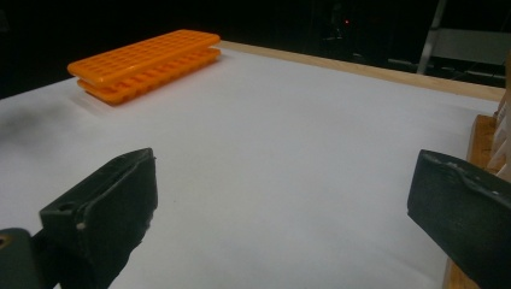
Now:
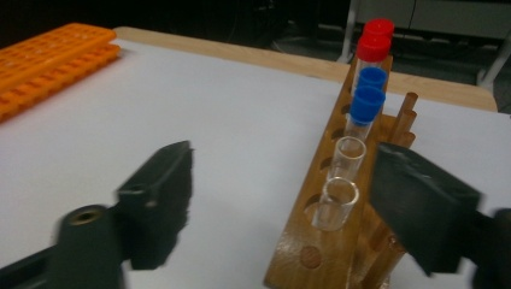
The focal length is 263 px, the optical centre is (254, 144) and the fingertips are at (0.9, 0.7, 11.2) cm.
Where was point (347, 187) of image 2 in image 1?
out of view
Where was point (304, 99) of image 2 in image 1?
[421, 107]
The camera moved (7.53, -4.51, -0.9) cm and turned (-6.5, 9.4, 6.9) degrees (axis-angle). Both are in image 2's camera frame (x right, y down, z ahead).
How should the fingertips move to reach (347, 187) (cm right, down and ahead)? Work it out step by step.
In image 1: out of view, so can't triangulate
Estimated depth ≈ 12.5 cm
Right of the camera = (x − centre x) × depth / focal length = (347 − 254) × 12.5 / 263 = 4.4 cm
Down from the camera = (y − centre y) × depth / focal length = (187 − 144) × 12.5 / 263 = 2.0 cm
Offset = (right, down, depth) − fingertips = (4.4, 2.0, 12.5) − (0.9, 0.7, 11.2) = (3.5, 1.3, 1.3) cm
If I closed now, would that point be between the fingertips? maybe
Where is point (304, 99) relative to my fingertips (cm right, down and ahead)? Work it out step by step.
In image 1: (421, 107)
Lens distortion: small
Corrected for the turn = (421, 107) rotated by (6.5, -9.4, -6.9) degrees = (362, 64)
Parallax in x = 362 − 304 = 58 px
Pixels from centre = 362 − 254 = 108 px
Depth = (focal length × move right − pixels from centre × move ahead) / parallax = (263 × 7.53 − 108 × (-0.9)) / 58 = (1980.39 − (-97.2)) / 58 = 2077.59 / 58 = 35.8 cm
Right of the camera = (x − centre x) × depth / focal length = (304 − 254) × 35.8 / 263 = 6.8 cm
Down from the camera = (y − centre y) × depth / focal length = (99 − 144) × 35.8 / 263 = -6.1 cm
Offset = (right, down, depth) − fingertips = (6.8, -6.1, 35.8) − (0.9, 0.7, 11.2) = (5.9, -6.8, 24.6) cm
If I closed now, would that point be between the fingertips? no
